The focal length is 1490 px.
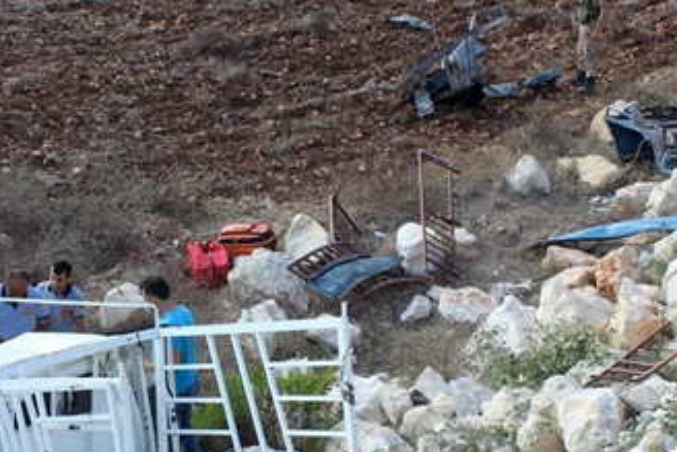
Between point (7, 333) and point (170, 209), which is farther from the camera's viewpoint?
point (170, 209)

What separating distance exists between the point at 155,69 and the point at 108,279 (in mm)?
4764

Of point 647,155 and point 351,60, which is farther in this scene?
point 351,60

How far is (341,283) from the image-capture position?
491 inches

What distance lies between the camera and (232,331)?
26.0ft

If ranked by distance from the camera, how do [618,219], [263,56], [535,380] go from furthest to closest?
[263,56] → [618,219] → [535,380]

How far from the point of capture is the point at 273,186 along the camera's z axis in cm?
1504

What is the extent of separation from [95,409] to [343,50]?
10715 millimetres

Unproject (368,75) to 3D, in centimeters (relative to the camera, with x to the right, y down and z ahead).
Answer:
(35, -178, 1768)

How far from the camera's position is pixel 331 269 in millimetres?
12629

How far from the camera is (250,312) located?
39.1ft

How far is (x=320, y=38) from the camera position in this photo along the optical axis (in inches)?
733

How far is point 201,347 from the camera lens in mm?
11837

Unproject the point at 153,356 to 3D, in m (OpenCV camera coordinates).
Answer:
(-1.05, 0.74, 8.42)

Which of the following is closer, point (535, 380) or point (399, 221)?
point (535, 380)

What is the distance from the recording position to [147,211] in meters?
14.3

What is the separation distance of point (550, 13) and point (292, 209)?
253 inches

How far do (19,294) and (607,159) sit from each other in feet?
23.7

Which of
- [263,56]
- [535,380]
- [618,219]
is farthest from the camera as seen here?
[263,56]

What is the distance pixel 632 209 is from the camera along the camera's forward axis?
1379cm

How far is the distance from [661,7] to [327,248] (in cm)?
869

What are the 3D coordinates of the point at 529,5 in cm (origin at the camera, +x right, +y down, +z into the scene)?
(250, -290, 1990)

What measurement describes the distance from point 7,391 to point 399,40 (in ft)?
39.5
